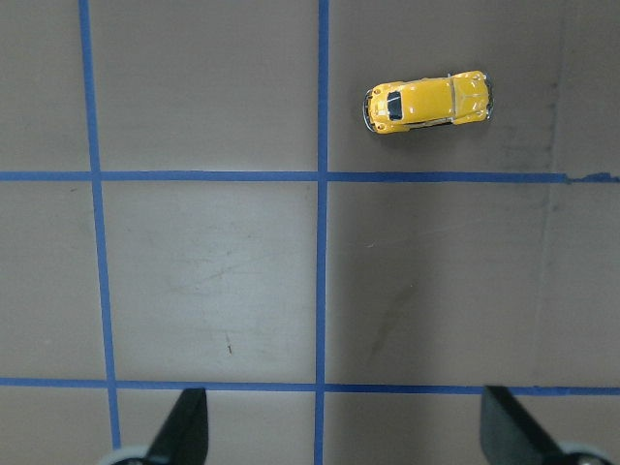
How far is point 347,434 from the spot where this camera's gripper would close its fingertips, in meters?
0.404

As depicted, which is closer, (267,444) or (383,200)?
(383,200)

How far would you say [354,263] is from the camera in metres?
0.485

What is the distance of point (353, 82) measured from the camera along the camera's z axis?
0.451 m

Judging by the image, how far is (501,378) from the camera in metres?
0.504

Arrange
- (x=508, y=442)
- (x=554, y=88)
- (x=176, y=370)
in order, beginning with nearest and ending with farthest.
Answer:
(x=508, y=442) → (x=554, y=88) → (x=176, y=370)

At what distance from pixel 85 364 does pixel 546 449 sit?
1.725ft

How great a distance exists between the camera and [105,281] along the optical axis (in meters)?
0.496

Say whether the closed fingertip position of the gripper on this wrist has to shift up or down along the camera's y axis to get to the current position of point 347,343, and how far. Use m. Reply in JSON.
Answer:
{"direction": "down", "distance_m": 0.066}

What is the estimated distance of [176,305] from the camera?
0.499 metres

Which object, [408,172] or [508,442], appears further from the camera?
[408,172]

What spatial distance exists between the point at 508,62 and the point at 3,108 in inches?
20.41

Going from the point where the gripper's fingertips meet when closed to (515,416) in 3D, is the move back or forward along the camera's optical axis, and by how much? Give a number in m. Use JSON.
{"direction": "back", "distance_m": 0.037}

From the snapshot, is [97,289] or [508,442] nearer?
[508,442]

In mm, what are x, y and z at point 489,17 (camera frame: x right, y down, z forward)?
(172, -209, 437)

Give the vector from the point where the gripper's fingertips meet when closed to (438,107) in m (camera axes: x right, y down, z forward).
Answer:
(0.103, -0.174, 0.255)

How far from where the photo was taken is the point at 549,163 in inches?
18.12

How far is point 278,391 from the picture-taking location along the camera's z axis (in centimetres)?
51.5

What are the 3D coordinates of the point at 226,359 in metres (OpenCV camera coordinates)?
(-0.100, 0.145, 0.509)

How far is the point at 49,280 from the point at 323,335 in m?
0.310

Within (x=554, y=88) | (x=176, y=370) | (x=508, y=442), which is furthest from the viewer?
(x=176, y=370)

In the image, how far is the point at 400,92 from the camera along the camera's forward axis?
1.364 feet

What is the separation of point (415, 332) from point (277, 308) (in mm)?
155

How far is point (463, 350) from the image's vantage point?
0.499 m

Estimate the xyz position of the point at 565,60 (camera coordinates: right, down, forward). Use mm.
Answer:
(249, -170, 442)

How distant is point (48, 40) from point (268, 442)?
1.630 ft

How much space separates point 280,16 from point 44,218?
0.329 m
